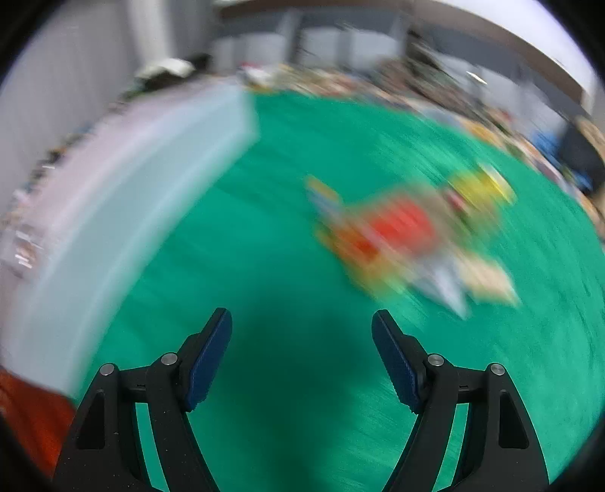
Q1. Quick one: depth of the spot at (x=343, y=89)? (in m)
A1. 0.704 m

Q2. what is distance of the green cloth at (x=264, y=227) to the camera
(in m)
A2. 0.230 m

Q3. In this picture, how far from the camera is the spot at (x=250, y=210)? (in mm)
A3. 245 mm

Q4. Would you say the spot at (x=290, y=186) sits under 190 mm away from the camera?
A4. no

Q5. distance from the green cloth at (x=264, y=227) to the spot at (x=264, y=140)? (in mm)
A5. 184 mm

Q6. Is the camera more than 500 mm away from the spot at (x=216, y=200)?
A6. no

